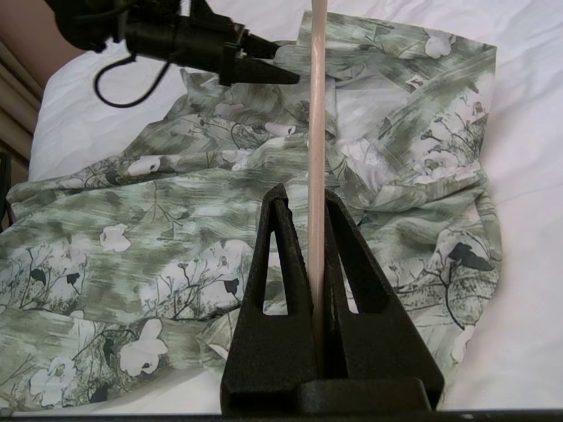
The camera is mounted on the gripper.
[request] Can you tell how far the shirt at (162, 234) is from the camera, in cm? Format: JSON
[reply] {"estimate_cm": 42.2}
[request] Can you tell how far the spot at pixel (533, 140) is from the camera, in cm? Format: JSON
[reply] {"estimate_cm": 32.9}
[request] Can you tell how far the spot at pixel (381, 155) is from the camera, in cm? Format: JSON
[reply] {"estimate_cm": 37.6}
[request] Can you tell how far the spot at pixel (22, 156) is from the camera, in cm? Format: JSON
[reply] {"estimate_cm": 156.4}
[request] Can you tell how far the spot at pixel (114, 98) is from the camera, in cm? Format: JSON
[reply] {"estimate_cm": 71.1}
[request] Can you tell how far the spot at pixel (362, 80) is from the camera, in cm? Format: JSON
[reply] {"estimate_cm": 46.4}
